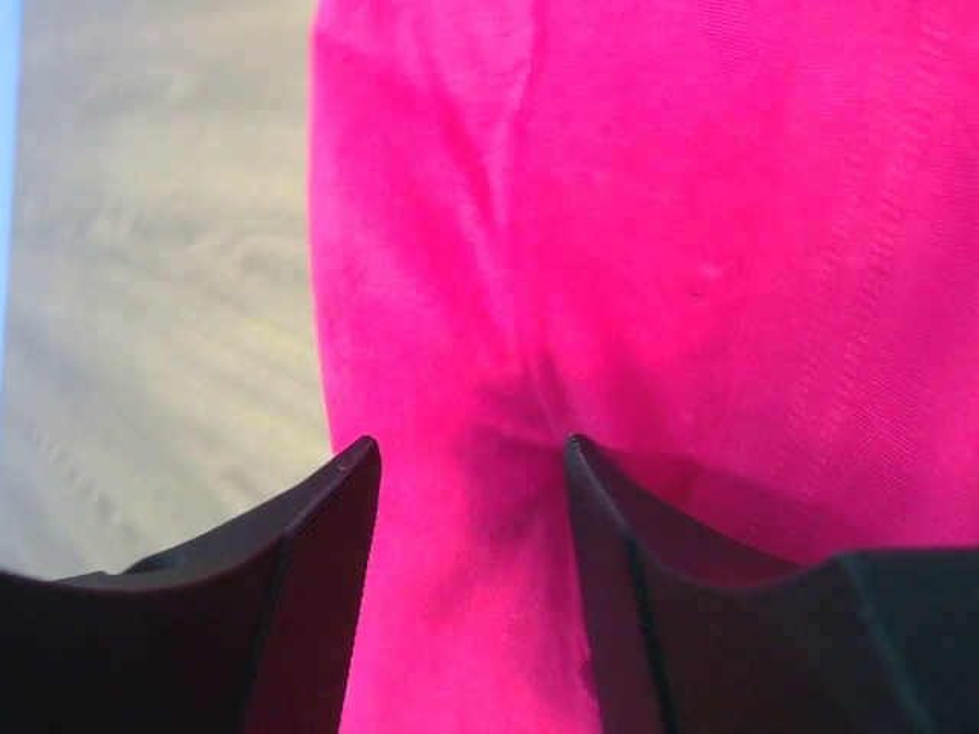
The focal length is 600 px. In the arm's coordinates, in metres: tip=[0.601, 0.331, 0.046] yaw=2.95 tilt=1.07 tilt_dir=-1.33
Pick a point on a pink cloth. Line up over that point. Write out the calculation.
Pink cloth: at (667, 230)
Going straight down, the gripper lands at: (498, 446)
Gap right in the picture ≈ 0.049 m
Gap up in the picture ≈ 0.048 m
Picture right, in the arm's axes = (cos(yaw), sin(yaw)) = (cos(2.95), sin(2.95)) = (-0.982, 0.190)
Picture up, in the arm's axes = (-sin(yaw), cos(yaw)) = (-0.190, -0.982)
Move = gap right × picture right + gap up × picture up = 0.049 × (-0.982, 0.190) + 0.048 × (-0.190, -0.982) = (-0.057, -0.038) m
Target = tip + move = (0.601, 0.331) + (-0.057, -0.038) = (0.544, 0.293) m
Distance to move = √((-0.057)² + (-0.038)²) = 0.069 m
Lined up before moving (within 0.02 m)? 0.069 ≥ 0.02, so no
